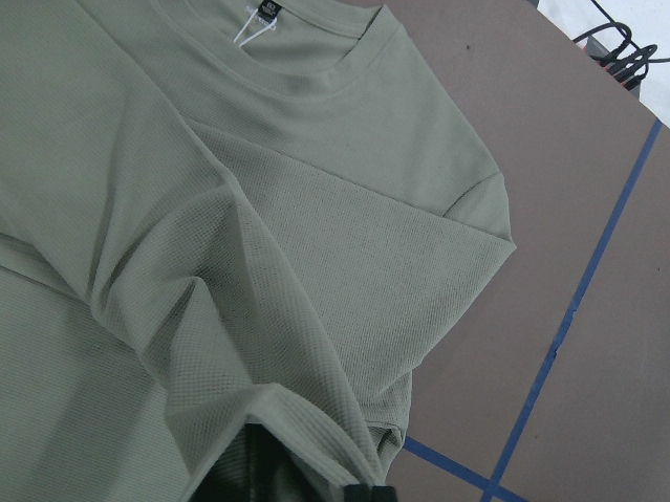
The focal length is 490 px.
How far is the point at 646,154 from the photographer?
41.7cm

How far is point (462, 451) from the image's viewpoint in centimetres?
35.2

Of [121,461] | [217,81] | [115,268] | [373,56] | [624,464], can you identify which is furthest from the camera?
[624,464]

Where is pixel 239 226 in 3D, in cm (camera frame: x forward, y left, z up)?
(23.7, 4.6, 1.2)

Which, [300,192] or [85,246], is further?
[300,192]

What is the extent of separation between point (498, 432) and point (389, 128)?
0.237 m

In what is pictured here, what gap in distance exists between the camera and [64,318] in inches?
10.52

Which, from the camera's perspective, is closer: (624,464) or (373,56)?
(373,56)

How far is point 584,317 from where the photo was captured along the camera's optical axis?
391 mm

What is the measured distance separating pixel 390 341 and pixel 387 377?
26mm

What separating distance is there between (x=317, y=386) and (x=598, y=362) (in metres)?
0.315

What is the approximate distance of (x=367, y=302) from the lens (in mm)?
321

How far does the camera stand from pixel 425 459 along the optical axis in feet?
1.123

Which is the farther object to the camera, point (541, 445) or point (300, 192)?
point (541, 445)

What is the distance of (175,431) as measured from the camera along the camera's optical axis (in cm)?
16.1

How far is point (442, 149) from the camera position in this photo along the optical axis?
35.0 cm

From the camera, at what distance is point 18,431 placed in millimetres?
260

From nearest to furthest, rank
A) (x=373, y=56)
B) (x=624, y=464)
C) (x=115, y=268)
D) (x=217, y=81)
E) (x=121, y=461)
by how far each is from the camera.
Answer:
(x=115, y=268)
(x=121, y=461)
(x=217, y=81)
(x=373, y=56)
(x=624, y=464)

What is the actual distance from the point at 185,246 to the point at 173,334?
0.146 ft

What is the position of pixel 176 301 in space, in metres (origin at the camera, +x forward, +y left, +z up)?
(0.239, 0.077, -0.025)

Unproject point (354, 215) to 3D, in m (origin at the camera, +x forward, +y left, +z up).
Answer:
(0.325, -0.013, 0.024)

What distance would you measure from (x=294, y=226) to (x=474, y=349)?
16.2cm

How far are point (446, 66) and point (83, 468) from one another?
0.347 m
